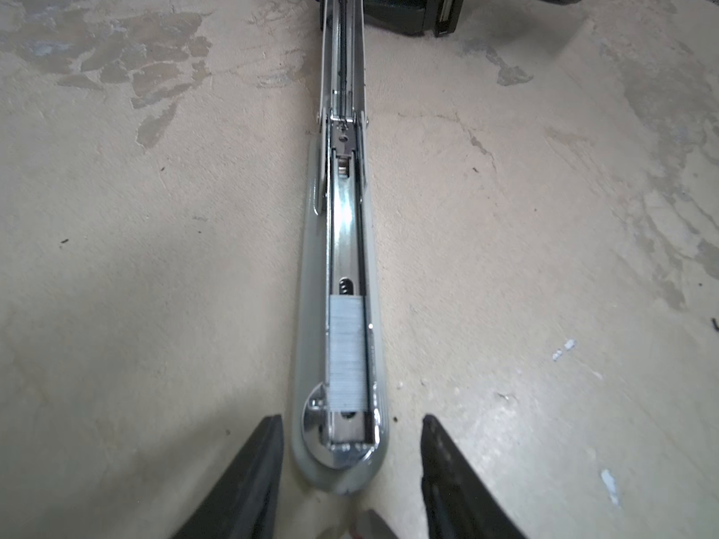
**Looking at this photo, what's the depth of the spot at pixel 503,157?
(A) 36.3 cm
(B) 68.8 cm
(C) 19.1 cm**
C

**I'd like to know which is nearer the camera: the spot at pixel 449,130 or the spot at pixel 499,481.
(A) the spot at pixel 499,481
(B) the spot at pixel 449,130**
A

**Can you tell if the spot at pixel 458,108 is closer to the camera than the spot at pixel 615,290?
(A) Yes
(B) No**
B

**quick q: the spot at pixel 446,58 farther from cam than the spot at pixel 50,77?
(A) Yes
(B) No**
A

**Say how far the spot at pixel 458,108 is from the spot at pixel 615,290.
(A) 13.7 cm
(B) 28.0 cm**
A

